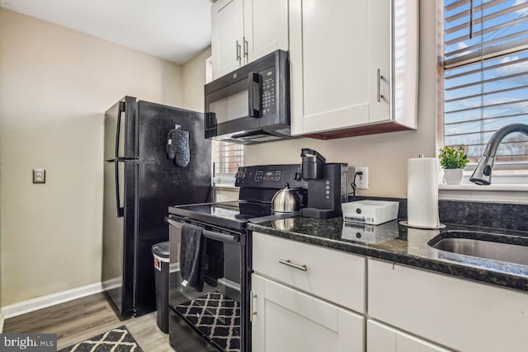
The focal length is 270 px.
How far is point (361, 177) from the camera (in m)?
1.534
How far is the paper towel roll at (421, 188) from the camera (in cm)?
113.5
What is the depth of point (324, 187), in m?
1.412
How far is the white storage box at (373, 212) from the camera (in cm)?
124.8
